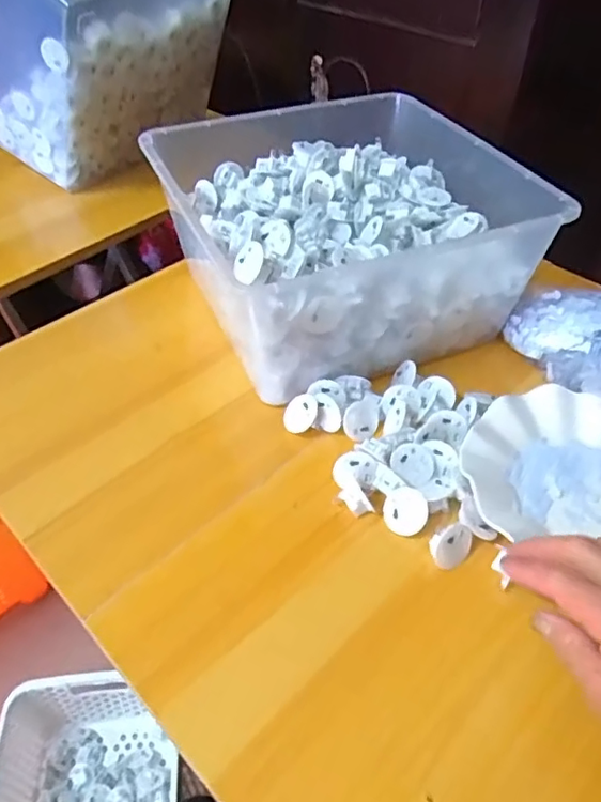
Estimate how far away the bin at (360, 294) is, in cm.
59.4
